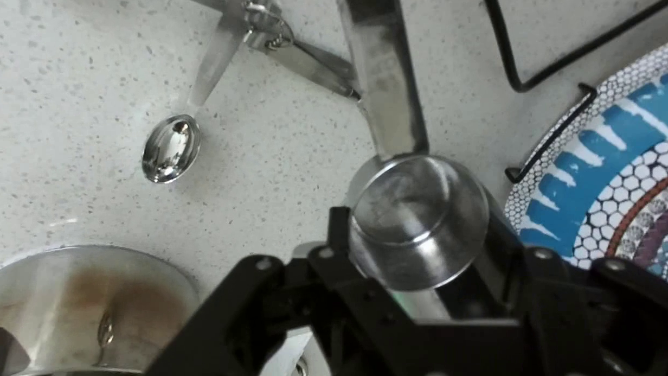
### Need depth of the silver measuring cup at (413, 206) from the camera.
17.4 centimeters.

### Looking at this photo, what's the depth of pixel (172, 104)?
24.4 centimeters.

### Would you say pixel (603, 311) is behind pixel (579, 122), depth-wise, from the camera's view?
Nope.

### Please determine whether pixel (523, 201) is closer to the camera than pixel (123, 163).
Nope.

### Range to pixel (172, 304)?
28.4 centimeters.

### How far away does pixel (147, 336) sit from the point where this was shot?
24.6 centimeters.

### What's the length of the vector from pixel (172, 304) to the silver measuring cup at (413, 206)?
20.0 centimeters.

